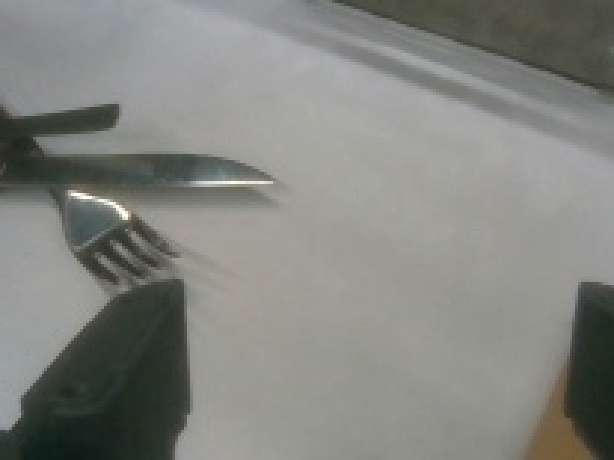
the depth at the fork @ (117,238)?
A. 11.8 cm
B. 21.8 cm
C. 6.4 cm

B

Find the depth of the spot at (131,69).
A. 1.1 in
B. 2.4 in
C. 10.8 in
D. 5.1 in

C

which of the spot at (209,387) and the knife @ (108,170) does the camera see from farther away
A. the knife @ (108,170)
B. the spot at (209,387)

A

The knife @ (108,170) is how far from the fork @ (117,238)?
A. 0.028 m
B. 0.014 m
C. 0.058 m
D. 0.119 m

A

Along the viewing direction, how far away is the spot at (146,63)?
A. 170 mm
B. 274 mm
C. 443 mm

B

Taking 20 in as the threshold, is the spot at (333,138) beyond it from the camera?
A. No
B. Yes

A

